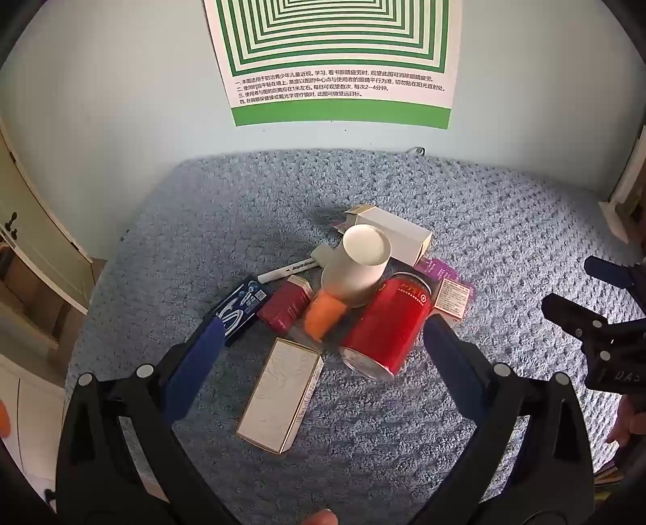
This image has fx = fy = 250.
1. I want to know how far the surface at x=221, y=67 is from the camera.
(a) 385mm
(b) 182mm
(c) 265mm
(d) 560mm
(a)
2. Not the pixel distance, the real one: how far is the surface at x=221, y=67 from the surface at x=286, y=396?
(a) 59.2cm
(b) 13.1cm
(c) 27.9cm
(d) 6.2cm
(a)
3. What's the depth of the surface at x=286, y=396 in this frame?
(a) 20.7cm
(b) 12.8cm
(a)
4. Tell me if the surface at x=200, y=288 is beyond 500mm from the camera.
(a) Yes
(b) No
(b)
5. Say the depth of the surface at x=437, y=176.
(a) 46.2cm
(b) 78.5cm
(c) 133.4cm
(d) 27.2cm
(a)
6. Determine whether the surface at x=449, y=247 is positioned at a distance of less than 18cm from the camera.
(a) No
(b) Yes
(a)
